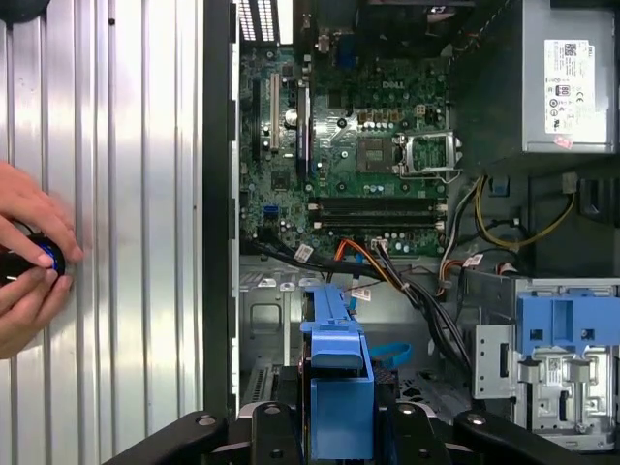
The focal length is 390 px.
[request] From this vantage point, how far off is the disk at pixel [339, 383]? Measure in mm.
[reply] That's 127 millimeters.
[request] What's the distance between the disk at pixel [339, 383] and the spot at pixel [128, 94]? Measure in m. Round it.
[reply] Roughly 0.46 meters.
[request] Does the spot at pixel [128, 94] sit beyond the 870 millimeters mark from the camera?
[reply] No.
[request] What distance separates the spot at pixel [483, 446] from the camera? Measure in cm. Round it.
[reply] 11 centimeters.
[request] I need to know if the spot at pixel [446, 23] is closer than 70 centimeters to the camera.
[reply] Yes.
